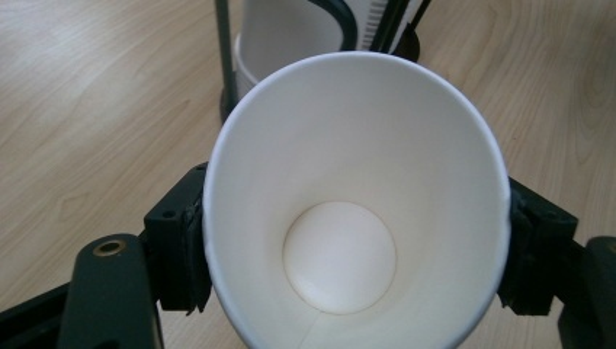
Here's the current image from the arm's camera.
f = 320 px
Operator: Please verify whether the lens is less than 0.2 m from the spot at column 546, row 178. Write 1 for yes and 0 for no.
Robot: 0
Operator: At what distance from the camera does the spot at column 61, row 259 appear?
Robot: 0.18 m
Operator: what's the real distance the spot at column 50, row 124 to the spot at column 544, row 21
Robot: 0.48 m
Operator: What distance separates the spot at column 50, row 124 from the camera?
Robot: 0.21 m
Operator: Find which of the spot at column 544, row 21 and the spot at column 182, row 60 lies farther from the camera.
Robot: The spot at column 544, row 21
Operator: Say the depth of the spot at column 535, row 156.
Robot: 0.25 m
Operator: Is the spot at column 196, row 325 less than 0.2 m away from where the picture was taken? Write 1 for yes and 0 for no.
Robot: 1
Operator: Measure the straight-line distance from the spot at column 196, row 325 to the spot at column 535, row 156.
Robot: 0.28 m
